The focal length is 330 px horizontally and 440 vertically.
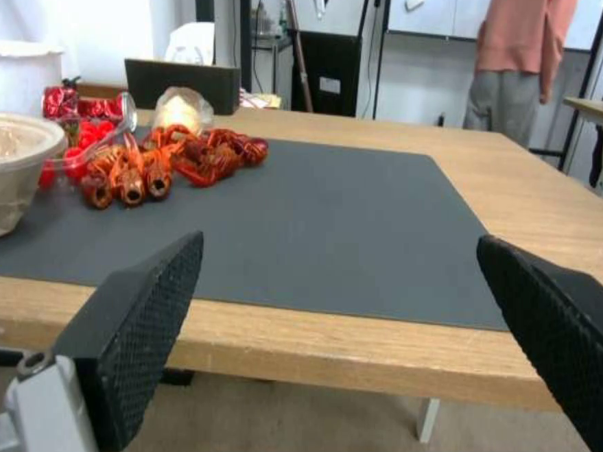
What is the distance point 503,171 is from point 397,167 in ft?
0.593

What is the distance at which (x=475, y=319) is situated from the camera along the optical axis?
0.810 ft

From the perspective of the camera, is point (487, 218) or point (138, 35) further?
point (138, 35)

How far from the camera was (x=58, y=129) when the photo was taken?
32.0cm

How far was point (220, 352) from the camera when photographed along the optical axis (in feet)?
0.723

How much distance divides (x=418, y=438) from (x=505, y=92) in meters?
1.442

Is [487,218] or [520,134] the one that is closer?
[487,218]

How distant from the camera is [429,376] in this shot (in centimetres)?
21.4

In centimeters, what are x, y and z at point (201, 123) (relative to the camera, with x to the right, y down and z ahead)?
(-16.8, -12.9, 56.4)

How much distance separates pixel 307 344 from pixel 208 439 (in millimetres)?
938

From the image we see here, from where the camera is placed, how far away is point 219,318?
0.786 feet

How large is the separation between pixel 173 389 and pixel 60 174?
0.896 m

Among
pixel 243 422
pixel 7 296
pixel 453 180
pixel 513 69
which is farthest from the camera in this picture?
pixel 513 69

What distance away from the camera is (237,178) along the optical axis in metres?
0.449

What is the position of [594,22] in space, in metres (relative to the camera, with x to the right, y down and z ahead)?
(2.048, -1.072, 2.269)

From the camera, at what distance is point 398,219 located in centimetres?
37.4

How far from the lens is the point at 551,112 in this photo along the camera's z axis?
9.055 feet

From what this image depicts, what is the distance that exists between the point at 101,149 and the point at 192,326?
0.275 metres

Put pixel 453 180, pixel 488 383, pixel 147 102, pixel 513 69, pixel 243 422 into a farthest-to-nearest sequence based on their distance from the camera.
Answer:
pixel 513 69 → pixel 243 422 → pixel 147 102 → pixel 453 180 → pixel 488 383

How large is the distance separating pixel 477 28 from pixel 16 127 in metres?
2.696

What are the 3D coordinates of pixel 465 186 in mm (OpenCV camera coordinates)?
(233, -42, 469)

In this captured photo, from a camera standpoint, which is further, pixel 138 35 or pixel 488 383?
pixel 138 35

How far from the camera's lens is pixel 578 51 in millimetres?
2344
